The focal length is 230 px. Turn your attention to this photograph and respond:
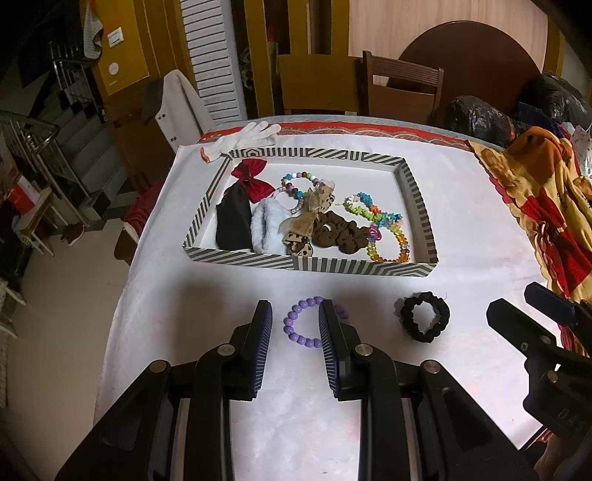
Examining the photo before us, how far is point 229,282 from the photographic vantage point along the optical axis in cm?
28.0

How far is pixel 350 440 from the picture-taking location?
16.9 centimetres

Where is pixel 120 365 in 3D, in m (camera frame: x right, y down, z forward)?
(-0.242, 0.161, 0.211)

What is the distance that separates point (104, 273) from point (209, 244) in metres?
1.50

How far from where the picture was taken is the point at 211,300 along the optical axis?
0.27 m

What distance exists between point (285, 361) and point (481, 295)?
290 mm

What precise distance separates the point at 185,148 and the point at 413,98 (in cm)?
91.5

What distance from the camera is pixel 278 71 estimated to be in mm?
798

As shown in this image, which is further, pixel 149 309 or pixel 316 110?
pixel 316 110

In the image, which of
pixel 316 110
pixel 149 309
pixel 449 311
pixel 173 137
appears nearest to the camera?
pixel 449 311

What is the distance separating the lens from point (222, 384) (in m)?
0.06

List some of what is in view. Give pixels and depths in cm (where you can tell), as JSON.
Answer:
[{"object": "purple bead bracelet", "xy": [309, 323]}, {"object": "striped tray", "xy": [414, 178]}, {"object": "counter", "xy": [463, 237], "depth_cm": 30.6}]

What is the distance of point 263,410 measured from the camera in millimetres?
194

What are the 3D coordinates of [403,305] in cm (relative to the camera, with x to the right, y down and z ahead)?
(13.1, 7.0, 25.3)

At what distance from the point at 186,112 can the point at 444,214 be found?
0.97 m

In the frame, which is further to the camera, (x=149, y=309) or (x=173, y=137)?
(x=173, y=137)

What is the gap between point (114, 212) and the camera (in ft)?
4.92

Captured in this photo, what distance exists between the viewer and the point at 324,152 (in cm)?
38.0
